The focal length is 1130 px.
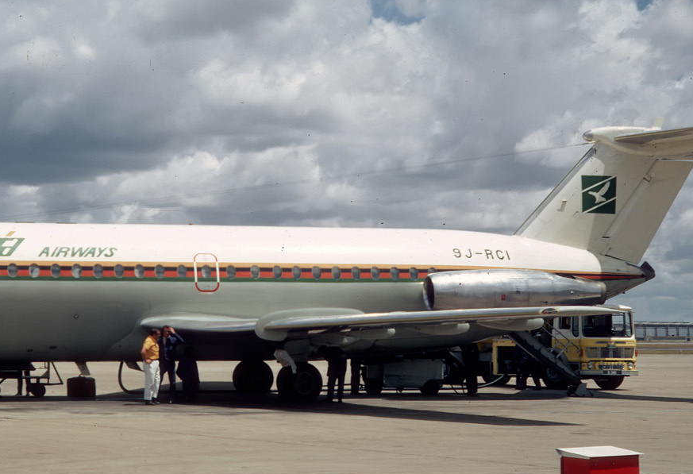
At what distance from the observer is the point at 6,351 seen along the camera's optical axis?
1058 inches

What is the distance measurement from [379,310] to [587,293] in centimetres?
586

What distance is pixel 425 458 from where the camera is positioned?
16475 mm

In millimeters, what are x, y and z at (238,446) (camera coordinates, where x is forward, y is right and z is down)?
(17595, -1685, 3279)

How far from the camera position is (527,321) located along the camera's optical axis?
30181mm

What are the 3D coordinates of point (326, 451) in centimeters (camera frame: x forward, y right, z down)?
(1715, -30, 325)

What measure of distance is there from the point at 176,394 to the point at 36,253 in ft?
17.9

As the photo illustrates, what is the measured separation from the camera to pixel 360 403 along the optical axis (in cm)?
2934

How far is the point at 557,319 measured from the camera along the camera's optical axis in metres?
36.4

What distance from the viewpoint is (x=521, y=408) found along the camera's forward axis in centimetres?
2786

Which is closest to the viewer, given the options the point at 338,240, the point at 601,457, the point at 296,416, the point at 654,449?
the point at 601,457

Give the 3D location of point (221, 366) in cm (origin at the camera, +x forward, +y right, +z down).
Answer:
(5898, -652, 679)

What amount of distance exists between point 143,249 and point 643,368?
36.5 metres

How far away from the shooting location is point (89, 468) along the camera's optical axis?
47.3 ft

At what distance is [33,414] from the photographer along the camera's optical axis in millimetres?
22826

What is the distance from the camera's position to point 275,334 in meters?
27.3

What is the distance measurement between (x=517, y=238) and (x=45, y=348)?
46.3ft

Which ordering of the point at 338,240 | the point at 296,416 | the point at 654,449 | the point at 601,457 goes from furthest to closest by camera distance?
the point at 338,240 > the point at 296,416 > the point at 654,449 > the point at 601,457

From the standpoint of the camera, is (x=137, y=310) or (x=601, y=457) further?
(x=137, y=310)

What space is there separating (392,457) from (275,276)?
42.9 feet

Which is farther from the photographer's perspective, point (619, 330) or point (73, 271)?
point (619, 330)

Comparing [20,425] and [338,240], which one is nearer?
[20,425]

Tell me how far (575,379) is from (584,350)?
1918mm
